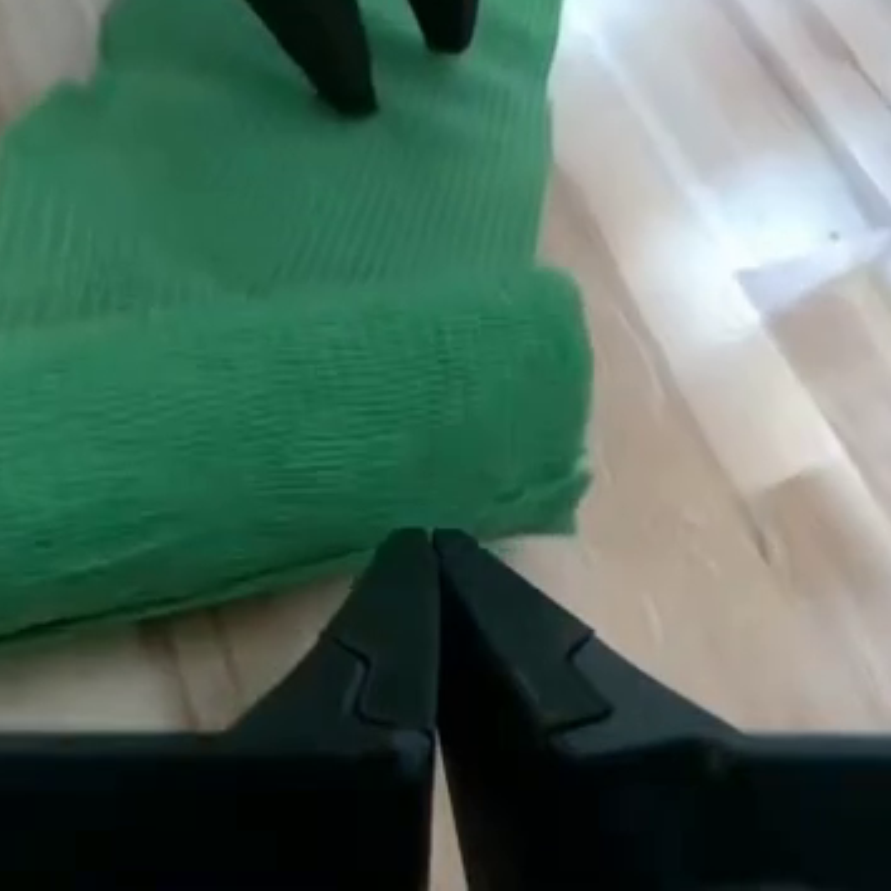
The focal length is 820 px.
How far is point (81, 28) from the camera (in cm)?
17.2
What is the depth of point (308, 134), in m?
0.176
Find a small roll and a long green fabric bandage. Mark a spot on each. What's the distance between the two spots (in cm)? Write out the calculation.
Small roll: pixel (132, 466), depth ~ 10.8 cm
Long green fabric bandage: pixel (260, 371), depth ~ 11.5 cm
Gap in the image plane ~ 2.1 cm
Depth gap = 11.5 - 10.8 = 0.7 cm
Distance = sqrt(gap in the image plane**2 + depth gap**2) = sqrt(2.1**2 + 0.7**2) = 2.2 cm
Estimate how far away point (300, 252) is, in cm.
16.3
